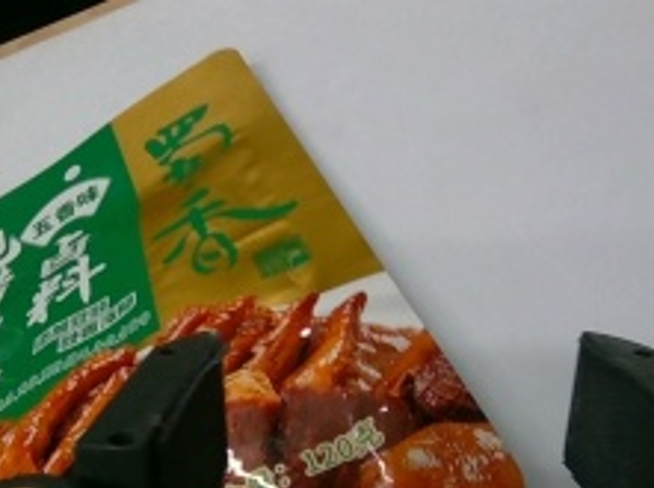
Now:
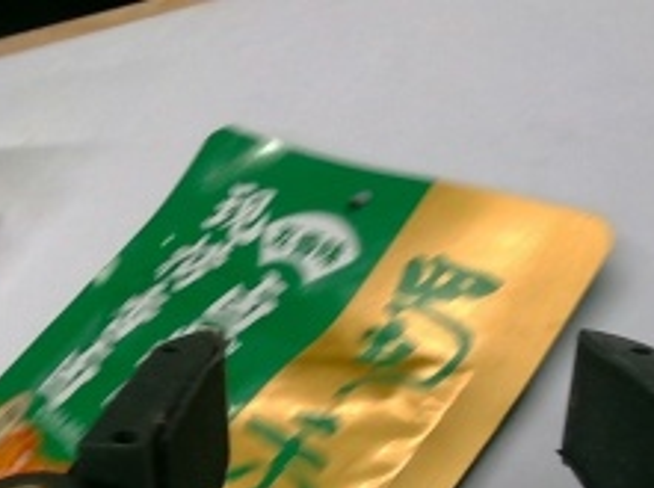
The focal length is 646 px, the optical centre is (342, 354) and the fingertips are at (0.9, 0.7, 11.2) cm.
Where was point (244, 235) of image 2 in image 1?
[7, 257]
